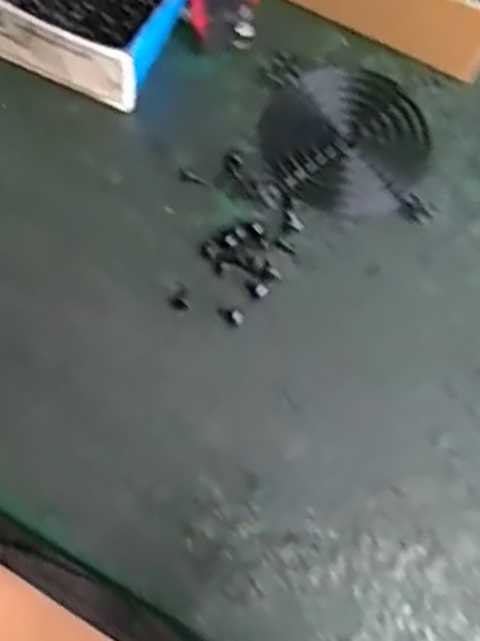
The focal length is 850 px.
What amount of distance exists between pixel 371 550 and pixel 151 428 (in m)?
0.117

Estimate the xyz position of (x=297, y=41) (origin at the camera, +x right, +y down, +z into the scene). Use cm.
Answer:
(3.2, -16.1, 49.3)

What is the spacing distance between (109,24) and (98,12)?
0.039 feet

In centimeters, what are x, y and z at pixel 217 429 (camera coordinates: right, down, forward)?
(-1.1, 5.3, 41.3)

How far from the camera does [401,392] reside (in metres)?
0.429

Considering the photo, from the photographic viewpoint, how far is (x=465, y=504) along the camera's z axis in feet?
1.373

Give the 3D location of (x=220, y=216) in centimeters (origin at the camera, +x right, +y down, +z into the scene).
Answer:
(-1.1, -5.6, 45.3)

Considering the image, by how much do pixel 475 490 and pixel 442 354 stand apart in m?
0.067

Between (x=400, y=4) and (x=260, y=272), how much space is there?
170mm

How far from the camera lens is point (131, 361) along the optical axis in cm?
42.3

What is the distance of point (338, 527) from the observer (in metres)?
0.408

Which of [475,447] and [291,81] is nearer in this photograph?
[475,447]

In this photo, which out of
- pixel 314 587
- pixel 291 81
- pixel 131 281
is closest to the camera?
pixel 314 587

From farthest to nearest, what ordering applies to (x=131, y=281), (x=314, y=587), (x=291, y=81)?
(x=291, y=81), (x=131, y=281), (x=314, y=587)

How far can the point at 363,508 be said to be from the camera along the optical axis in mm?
413

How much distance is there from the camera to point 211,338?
43.0cm

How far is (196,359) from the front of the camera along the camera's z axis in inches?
16.74

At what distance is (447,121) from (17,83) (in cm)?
24.2

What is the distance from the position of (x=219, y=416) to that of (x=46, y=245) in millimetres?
131

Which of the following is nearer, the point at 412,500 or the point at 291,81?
the point at 412,500

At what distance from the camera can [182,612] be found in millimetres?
390

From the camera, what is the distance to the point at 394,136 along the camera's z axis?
1.560 feet
